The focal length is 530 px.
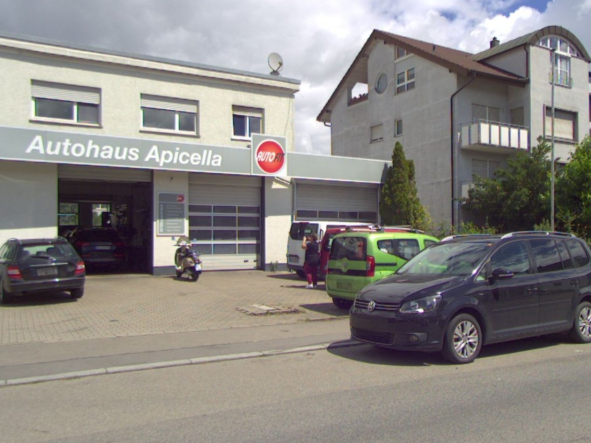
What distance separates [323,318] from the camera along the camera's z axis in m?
9.83

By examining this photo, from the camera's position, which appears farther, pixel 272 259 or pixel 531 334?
pixel 272 259

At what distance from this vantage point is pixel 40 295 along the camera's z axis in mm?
13016

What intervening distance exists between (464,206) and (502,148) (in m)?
5.66

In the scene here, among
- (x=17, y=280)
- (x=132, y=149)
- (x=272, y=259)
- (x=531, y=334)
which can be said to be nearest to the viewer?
(x=531, y=334)

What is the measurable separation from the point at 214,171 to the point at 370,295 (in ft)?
45.1

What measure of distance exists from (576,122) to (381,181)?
46.4 ft

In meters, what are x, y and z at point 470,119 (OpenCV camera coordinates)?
(8.96, -5.03, 26.70)

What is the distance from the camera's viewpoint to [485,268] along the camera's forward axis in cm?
686

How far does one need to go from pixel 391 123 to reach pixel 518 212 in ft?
32.3

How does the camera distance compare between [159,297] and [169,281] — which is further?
[169,281]

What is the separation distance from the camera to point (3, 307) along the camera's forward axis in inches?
439

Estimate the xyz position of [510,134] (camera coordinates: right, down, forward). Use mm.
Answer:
(10779, -4224, 26066)

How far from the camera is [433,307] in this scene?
6455mm

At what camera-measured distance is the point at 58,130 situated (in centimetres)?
1620

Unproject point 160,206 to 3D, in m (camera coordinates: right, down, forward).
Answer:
(-4.70, -0.49, 18.51)

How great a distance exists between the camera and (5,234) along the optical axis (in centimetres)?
1633

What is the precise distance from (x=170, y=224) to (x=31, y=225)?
431cm

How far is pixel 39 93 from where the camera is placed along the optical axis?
55.6 feet

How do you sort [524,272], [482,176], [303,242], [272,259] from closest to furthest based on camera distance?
[524,272], [303,242], [272,259], [482,176]

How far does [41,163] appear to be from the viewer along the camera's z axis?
16835 millimetres

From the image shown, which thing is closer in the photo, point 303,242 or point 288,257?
point 303,242

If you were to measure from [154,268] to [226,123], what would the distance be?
5.70m
